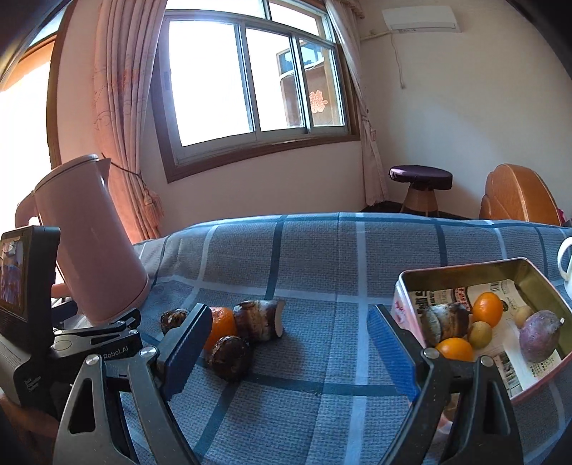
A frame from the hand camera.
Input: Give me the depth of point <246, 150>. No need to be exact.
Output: 1161 mm.
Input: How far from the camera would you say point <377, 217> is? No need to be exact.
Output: 262 mm.
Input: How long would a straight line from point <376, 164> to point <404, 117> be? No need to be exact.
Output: 650 mm.
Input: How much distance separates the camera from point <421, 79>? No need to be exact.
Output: 1419 mm.
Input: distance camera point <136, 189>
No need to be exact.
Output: 717 mm.
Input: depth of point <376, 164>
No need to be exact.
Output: 2038 mm.
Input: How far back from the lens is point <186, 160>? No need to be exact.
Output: 974 mm.
